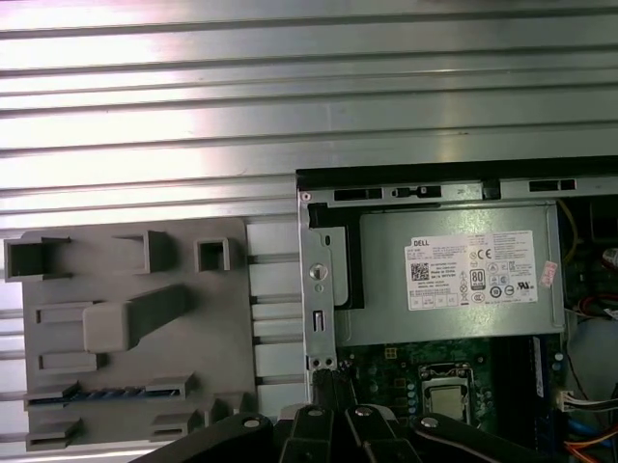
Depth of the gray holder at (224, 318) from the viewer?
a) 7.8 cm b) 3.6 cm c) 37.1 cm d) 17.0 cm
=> c
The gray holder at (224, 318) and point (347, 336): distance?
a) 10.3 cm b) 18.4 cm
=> b
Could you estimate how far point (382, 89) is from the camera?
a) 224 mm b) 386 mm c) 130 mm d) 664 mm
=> b
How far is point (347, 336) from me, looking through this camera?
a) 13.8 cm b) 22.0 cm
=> b
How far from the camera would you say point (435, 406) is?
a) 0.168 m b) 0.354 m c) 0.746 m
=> b
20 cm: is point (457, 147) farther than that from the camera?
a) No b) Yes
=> b
